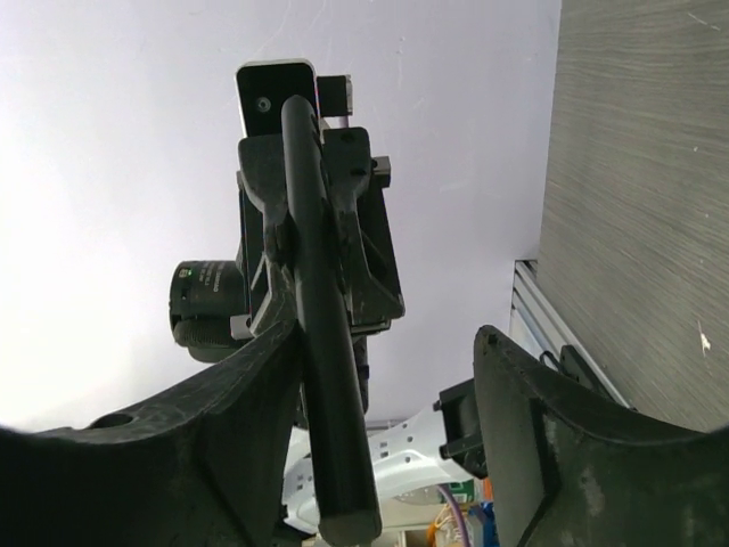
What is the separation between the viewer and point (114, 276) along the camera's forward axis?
73.3cm

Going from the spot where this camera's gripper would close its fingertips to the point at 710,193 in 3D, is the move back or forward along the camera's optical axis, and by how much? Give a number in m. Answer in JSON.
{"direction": "forward", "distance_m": 0.147}

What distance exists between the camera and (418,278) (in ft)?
2.385

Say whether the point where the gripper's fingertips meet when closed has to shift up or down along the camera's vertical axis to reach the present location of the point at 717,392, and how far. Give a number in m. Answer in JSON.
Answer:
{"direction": "down", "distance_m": 0.059}

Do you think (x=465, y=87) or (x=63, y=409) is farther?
(x=63, y=409)

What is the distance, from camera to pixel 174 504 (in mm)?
65

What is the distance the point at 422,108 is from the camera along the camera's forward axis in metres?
0.627

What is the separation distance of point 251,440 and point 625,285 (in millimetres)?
397

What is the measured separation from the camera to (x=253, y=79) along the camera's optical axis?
0.862 feet

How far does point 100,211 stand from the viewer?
0.693 meters

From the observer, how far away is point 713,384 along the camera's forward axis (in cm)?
30.2

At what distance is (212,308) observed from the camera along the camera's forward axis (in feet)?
0.988

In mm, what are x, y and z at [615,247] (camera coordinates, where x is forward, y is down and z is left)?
(423, -23, -224)

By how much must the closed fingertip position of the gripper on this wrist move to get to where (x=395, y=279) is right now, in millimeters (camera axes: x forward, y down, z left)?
(74, -15, -8)

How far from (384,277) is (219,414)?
0.145m

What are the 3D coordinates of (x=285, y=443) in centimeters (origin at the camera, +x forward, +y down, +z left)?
(12.6, 4.3, 2.0)

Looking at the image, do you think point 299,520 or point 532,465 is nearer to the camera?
point 532,465

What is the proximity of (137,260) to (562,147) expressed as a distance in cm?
58.7

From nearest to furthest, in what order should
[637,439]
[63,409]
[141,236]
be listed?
[637,439]
[141,236]
[63,409]

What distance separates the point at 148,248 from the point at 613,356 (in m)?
0.610

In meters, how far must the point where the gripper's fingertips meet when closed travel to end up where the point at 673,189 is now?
0.292

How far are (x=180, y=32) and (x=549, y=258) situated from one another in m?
0.518

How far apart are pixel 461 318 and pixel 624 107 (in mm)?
423

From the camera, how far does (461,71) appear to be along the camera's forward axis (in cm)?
60.7

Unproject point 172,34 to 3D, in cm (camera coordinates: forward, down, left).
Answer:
(59.9, -28.4, 22.7)

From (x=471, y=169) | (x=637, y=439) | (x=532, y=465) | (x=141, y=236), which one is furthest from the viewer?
(x=141, y=236)

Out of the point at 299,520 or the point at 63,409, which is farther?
the point at 63,409
